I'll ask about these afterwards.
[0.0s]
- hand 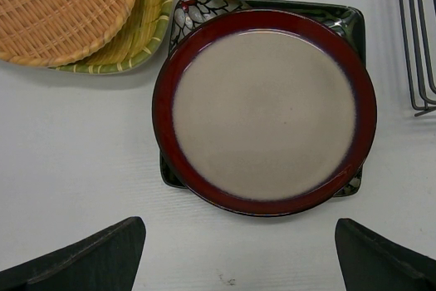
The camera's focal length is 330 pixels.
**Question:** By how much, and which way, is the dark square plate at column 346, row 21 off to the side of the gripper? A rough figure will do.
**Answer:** 98 mm right

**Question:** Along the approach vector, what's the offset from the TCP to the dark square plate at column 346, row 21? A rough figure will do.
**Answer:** 245 mm

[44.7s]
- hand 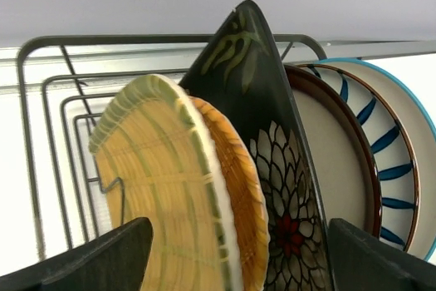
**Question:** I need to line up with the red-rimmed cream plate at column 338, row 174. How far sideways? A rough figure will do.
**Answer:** 61 mm right

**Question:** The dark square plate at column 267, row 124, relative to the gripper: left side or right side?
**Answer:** right

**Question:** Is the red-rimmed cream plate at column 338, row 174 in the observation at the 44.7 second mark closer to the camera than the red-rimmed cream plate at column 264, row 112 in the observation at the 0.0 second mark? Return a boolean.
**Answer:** true

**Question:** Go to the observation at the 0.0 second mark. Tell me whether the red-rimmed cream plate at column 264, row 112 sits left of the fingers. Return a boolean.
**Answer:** false

